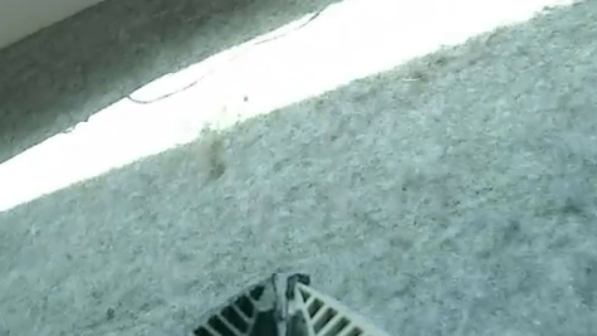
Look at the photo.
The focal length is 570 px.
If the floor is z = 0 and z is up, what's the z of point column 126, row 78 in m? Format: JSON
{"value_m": 0.000}

